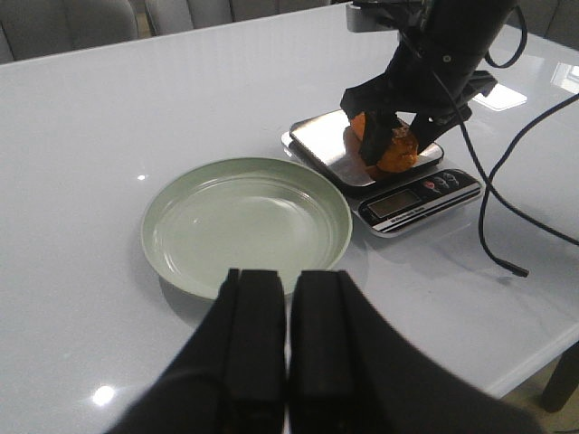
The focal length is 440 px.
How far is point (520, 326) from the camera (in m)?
0.368
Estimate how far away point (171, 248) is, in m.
0.413
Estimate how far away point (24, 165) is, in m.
0.538
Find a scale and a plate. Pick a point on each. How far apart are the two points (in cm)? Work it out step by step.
Scale: pixel (393, 202), depth ≈ 44.6 cm
Plate: pixel (240, 212), depth ≈ 45.9 cm
Offset in the image plane ≈ 15.6 cm
Depth offset = 45.9 - 44.6 = 1.3 cm
Total distance = √(offset in the image plane² + depth offset²) = √(15.6² + 1.3²) = 15.7 cm
